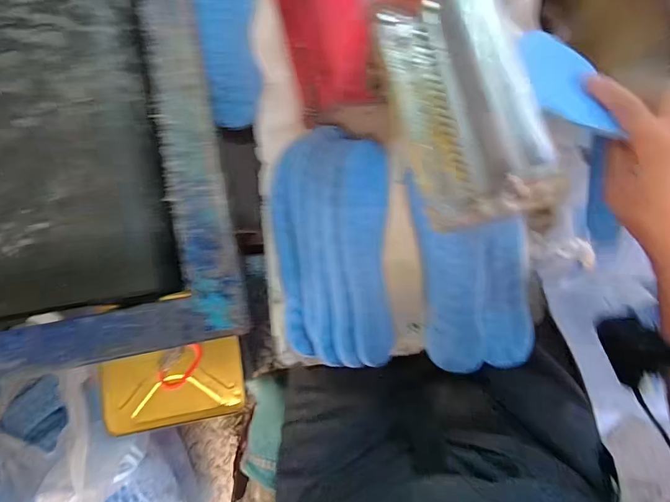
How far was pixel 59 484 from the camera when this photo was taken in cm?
66.0

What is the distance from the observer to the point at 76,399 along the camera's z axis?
71.3 cm

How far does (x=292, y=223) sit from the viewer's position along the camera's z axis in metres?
0.45

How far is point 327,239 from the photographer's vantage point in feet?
1.44

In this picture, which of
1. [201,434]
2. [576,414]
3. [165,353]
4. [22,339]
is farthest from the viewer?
[201,434]

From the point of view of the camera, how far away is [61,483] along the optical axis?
66.1cm

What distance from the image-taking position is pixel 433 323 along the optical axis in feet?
1.60

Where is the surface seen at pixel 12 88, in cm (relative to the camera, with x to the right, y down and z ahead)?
(-29.2, -14.8, 36.2)

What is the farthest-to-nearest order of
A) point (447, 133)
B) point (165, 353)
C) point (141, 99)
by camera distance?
point (165, 353) → point (141, 99) → point (447, 133)

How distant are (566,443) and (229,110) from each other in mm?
561

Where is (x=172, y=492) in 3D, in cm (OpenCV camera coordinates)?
(-34.0, 50.4, 83.3)

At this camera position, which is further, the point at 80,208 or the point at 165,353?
the point at 165,353

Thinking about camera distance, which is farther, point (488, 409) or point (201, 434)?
point (201, 434)

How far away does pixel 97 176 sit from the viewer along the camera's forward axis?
374 millimetres

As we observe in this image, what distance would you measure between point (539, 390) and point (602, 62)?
453 millimetres

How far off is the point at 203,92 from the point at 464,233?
12.48 inches

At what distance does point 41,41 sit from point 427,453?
1.783 ft

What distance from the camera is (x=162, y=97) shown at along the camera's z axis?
37.1 centimetres

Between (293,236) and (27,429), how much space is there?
0.62m

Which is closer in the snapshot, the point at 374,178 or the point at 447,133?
the point at 447,133

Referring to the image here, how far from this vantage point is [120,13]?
0.39 m

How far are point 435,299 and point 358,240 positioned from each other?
123 mm

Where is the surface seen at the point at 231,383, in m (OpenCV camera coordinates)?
(-0.183, 0.234, 0.703)
